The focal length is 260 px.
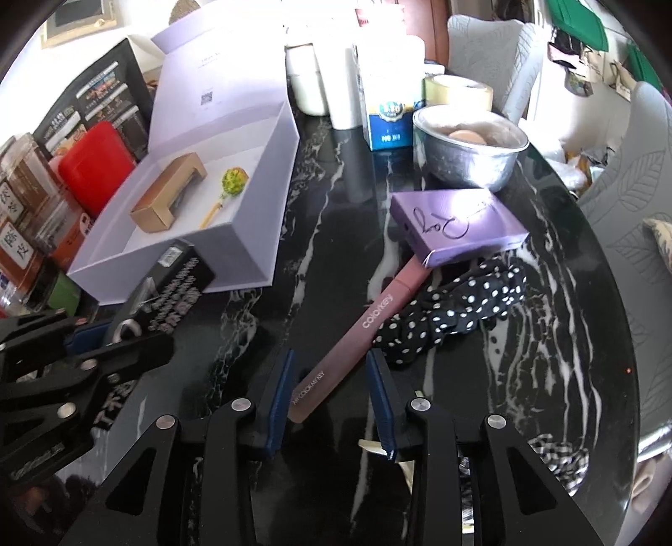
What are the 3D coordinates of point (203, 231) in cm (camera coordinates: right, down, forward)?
(-7.0, -3.0, 12.8)

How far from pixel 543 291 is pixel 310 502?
7.38 inches

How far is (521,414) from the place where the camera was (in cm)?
9.7

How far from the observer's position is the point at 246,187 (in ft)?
0.47

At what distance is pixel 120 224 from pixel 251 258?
0.24m

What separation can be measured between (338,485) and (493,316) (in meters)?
0.13

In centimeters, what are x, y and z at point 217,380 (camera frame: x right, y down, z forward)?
(-7.0, 5.8, 14.1)

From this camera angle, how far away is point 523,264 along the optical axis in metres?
0.14

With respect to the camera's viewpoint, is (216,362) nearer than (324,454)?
No

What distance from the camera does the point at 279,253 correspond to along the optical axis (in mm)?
186

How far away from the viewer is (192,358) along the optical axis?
0.498ft

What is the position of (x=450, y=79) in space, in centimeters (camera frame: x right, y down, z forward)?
(18.2, -31.6, 26.6)

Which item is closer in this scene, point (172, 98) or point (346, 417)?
point (346, 417)

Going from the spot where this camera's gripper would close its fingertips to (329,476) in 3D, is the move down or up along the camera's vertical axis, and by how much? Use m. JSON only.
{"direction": "down", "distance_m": 0.057}

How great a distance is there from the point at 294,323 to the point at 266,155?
12.5 cm

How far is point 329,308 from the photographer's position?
0.507ft

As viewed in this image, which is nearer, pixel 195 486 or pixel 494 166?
pixel 195 486

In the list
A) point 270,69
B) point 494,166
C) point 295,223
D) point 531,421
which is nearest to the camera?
point 531,421

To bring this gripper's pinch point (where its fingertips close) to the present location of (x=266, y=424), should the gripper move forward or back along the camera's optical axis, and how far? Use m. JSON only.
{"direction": "back", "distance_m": 0.057}

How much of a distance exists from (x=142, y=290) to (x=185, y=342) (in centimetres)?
6.7

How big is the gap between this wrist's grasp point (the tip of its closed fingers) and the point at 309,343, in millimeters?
21

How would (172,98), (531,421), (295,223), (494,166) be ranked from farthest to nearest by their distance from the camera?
(172,98)
(295,223)
(494,166)
(531,421)

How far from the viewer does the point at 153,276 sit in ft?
0.35

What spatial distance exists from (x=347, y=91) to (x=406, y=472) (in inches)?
13.91

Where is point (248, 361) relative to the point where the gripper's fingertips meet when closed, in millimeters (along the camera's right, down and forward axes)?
(-50, 8, 16)

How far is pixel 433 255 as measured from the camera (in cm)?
12.9

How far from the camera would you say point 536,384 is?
0.337 feet
